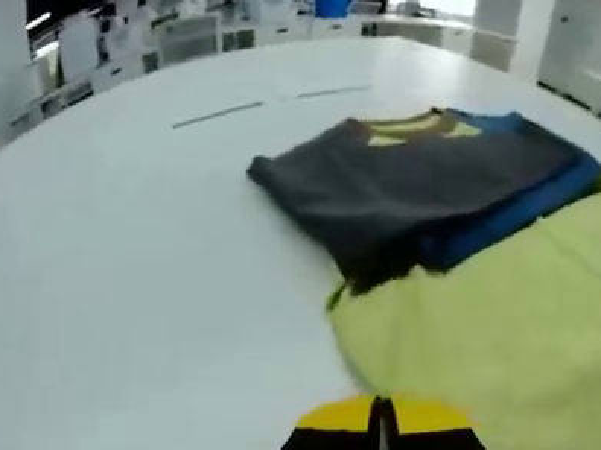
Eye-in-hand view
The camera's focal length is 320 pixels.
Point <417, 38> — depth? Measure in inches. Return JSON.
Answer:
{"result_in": 101.4}
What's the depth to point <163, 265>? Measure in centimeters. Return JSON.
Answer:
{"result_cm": 20.0}
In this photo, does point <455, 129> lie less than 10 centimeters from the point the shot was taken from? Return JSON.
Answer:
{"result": false}
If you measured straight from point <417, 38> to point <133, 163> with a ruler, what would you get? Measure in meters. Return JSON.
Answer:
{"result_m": 3.083}
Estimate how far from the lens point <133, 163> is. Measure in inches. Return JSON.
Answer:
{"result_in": 12.9}
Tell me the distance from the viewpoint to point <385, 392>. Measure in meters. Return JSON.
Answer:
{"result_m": 0.119}
